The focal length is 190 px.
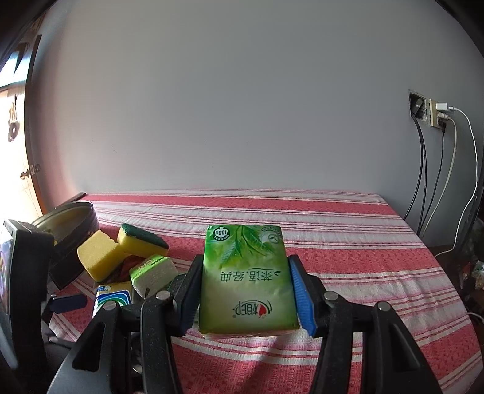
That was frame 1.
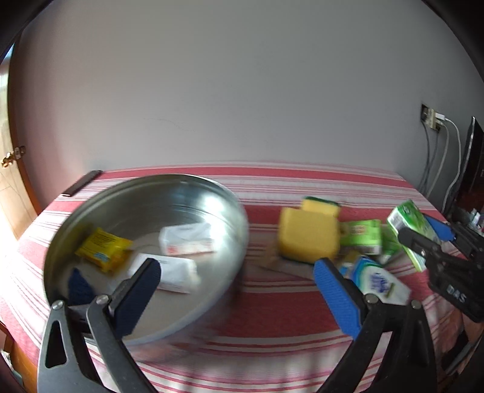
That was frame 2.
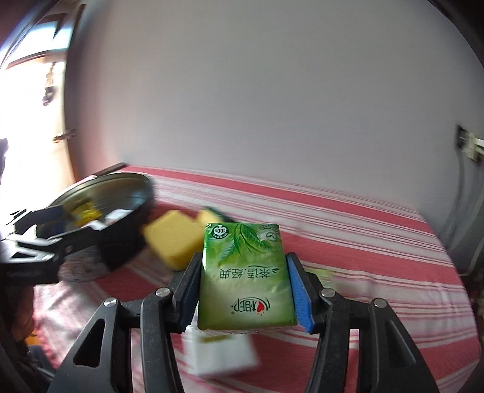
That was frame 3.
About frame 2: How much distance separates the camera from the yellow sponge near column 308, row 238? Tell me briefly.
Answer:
I'd say 19.4 centimeters.
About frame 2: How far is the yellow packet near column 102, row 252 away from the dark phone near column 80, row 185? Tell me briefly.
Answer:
Roughly 35.9 centimeters in a straight line.
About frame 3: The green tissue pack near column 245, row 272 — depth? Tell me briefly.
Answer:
Its depth is about 8.2 centimeters.
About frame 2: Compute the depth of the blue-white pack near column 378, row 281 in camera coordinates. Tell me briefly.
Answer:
The depth is 13.8 centimeters.
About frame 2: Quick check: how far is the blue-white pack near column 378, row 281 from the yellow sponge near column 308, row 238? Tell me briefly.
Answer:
It comes to 9.6 centimeters.
